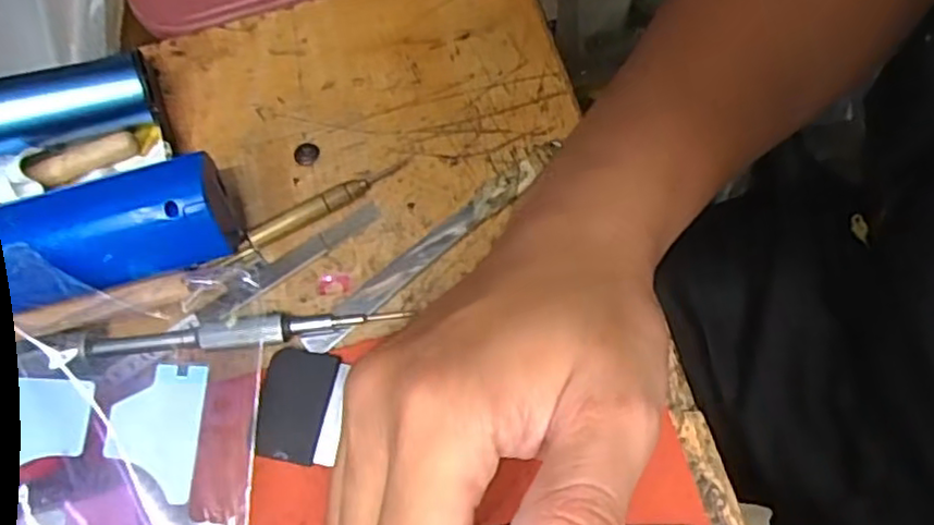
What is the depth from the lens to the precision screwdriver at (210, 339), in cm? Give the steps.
Edge pixels: (58, 353), (414, 314)
Real span across the view ≈ 13.5 cm
Span in pixels = √((414 − 58)² + (353 − 314)²) = 358 px
Focal length ≈ 710 px
Distance = focal length × real span ÷ span in pixels = 710 × 13.5 ÷ 358 = 26.8 cm
